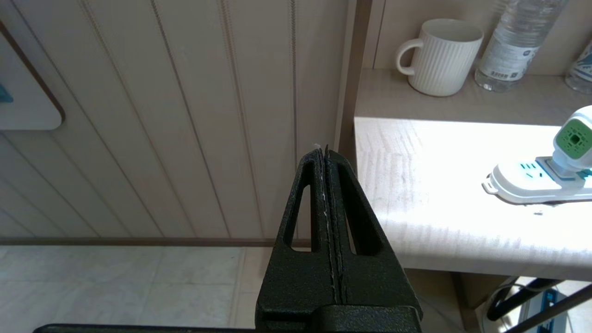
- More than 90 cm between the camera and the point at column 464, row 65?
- Nope
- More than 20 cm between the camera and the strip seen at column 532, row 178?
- Yep
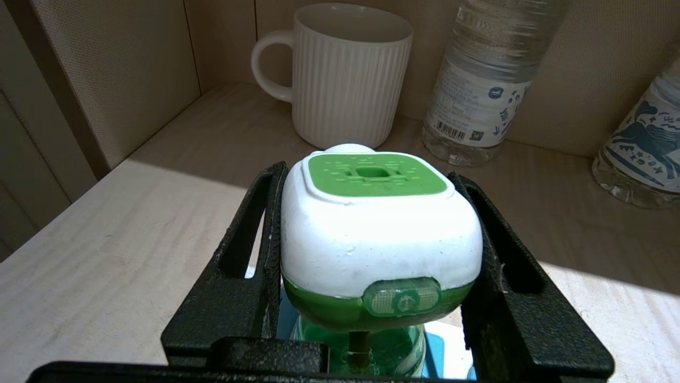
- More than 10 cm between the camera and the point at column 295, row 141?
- Yep
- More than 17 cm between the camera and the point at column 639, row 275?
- Yep
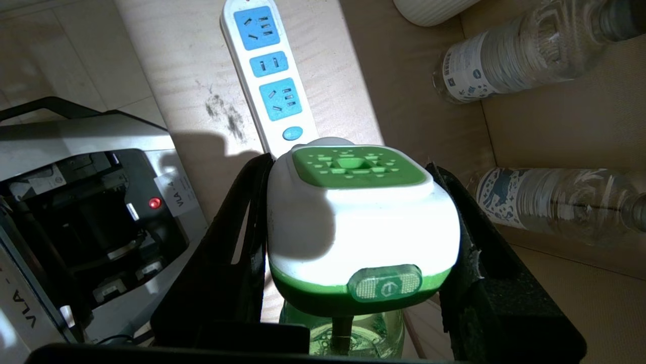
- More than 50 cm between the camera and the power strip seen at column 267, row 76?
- Nope
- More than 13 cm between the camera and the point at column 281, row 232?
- Nope
